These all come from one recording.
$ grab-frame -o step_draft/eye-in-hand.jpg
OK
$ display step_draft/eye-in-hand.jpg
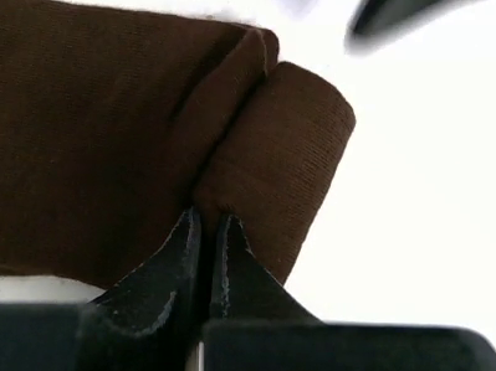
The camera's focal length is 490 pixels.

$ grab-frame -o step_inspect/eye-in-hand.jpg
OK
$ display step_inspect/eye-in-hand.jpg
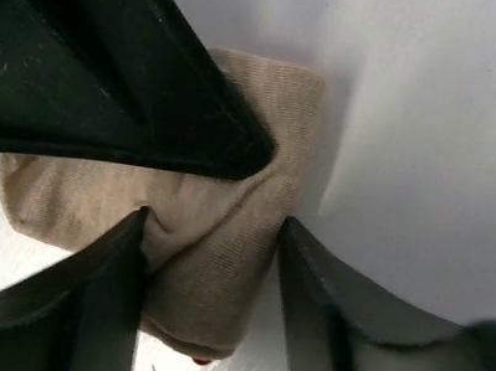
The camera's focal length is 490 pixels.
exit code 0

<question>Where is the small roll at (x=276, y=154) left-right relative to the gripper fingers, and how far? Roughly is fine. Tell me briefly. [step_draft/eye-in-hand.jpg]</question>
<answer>Laterally, the small roll at (x=276, y=154) lies away from the gripper tips by 0.02 m right.</answer>
